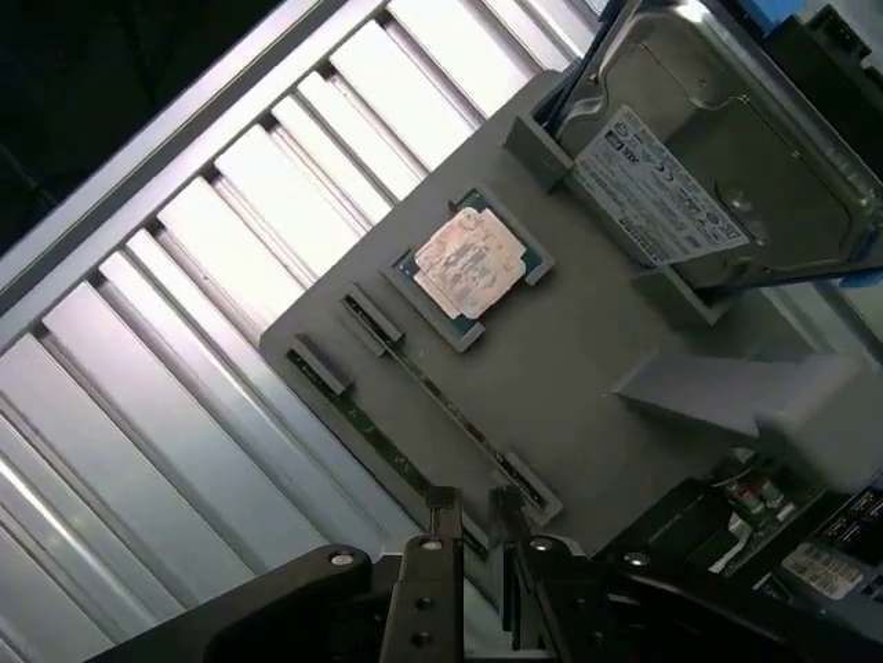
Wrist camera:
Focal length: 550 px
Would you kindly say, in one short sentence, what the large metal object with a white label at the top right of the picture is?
It is a hard drive.
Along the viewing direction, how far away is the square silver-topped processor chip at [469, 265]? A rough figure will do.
258 mm.
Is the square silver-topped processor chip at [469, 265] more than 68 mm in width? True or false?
False.
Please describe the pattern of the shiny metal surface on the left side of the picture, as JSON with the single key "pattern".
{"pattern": "parallel stripes"}
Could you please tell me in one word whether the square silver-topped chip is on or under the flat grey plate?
On
